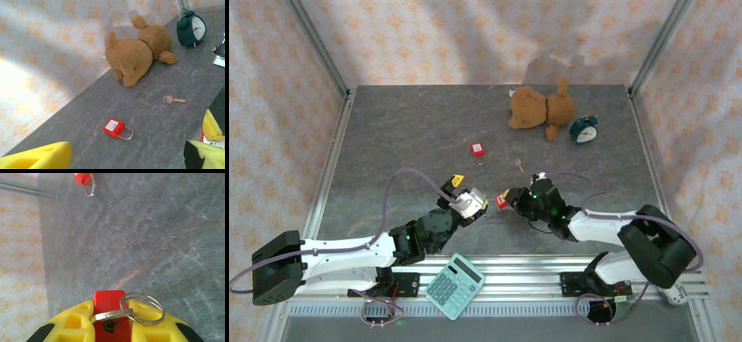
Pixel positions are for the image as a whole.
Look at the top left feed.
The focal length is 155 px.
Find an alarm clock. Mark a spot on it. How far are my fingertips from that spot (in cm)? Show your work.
Where the fingertips would meet: pixel (125, 149), depth ≈ 9.4 cm
Alarm clock: pixel (191, 26), depth ≈ 45.1 cm
Forward = object depth − fingertip depth = 45.1 − 9.4 = 35.7 cm
Right of the fingertips ≈ 19.8 cm
Down from the fingertips ≈ -22.6 cm
Distance = √(forward² + right² + down²) = √(35.7² + 19.8² + (-22.6)²) = 46.7 cm
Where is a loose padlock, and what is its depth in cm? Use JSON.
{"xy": [114, 128], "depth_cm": 36.8}
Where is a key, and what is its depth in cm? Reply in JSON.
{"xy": [173, 100], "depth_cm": 36.7}
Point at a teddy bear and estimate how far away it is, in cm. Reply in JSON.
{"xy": [133, 56], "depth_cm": 45.1}
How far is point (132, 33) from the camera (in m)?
0.695
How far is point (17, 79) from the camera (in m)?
0.539
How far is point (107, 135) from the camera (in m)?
0.392
